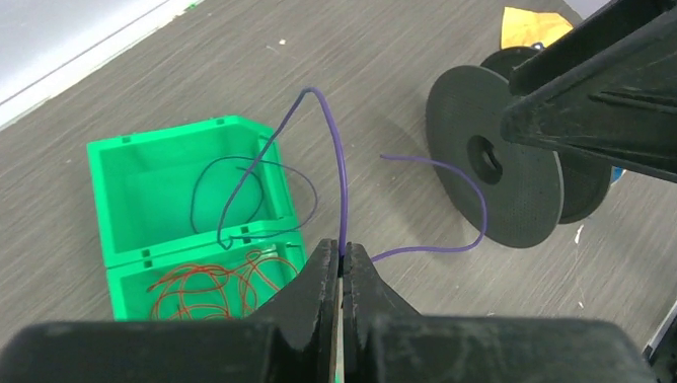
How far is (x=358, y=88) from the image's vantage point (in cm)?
56.4

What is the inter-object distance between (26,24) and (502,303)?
603 mm

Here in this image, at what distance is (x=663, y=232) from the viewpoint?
58.6cm

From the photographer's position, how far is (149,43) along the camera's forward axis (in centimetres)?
53.2

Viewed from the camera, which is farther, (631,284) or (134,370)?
(631,284)

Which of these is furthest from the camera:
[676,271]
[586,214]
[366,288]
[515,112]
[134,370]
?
[676,271]

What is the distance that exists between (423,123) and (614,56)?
41.9cm

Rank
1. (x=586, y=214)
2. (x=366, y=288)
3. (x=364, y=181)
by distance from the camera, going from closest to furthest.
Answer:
(x=366, y=288), (x=586, y=214), (x=364, y=181)

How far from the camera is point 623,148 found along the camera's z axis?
0.162 meters

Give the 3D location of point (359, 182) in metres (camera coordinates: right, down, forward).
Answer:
(0.026, -0.010, 0.530)

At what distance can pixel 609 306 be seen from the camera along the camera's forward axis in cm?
54.2

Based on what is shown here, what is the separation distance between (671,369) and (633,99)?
1.779 feet

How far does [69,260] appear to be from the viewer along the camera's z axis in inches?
17.81

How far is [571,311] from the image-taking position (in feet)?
1.744

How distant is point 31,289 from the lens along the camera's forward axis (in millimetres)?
439

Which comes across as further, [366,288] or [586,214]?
[586,214]

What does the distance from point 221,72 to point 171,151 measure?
0.445 feet

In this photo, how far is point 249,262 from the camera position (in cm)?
47.0

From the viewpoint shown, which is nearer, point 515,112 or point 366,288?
point 366,288

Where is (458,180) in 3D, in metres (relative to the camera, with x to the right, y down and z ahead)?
(0.140, -0.012, 0.506)

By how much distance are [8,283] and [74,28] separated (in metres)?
0.284

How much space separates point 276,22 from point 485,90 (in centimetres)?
30.0

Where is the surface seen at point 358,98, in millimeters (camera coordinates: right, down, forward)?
(26, -118, 560)
